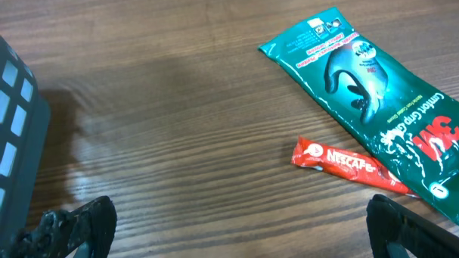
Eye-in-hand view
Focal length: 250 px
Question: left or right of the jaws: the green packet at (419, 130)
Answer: right

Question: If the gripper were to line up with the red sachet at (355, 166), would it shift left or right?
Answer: right

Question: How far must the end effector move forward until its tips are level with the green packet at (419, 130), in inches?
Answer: 6.4in

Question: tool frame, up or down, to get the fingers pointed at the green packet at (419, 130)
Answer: down

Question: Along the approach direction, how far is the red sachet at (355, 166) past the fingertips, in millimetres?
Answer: 130mm

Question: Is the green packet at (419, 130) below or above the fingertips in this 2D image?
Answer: above

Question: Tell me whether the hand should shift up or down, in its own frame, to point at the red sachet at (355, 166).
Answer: down

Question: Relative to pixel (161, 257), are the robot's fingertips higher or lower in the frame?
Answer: higher

